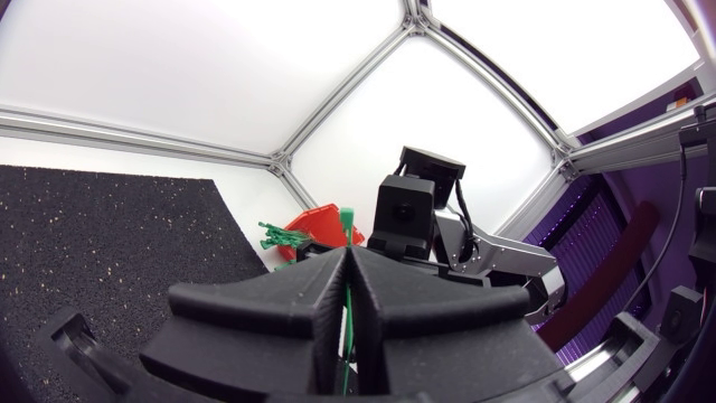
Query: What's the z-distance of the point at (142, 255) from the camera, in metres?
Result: Somewhere near 0.279 metres.
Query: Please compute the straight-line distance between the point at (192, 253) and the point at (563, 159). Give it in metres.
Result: It's about 0.975 metres.
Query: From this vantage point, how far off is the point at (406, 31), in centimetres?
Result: Depth: 76.8 centimetres.
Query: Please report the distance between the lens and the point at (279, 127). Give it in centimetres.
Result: Approximately 81.6 centimetres.
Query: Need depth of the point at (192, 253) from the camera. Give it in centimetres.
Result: The camera is 37.0 centimetres from the point at (192, 253).
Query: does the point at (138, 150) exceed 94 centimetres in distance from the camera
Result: no
